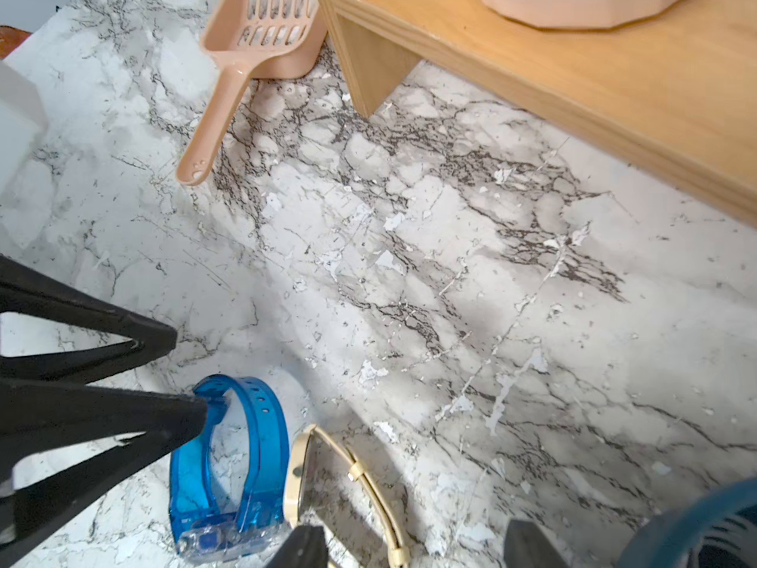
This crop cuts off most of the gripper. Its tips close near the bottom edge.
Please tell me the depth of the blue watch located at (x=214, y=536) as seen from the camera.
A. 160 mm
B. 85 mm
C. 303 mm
A
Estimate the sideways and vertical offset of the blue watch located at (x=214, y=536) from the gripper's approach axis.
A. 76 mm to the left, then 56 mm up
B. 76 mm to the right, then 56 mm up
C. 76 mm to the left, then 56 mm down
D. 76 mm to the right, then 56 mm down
C
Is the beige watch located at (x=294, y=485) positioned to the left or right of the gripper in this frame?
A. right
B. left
B
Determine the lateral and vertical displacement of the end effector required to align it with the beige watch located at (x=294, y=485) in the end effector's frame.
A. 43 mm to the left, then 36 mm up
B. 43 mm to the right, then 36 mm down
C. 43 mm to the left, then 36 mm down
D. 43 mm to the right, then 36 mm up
C
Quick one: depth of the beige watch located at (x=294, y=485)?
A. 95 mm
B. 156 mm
B
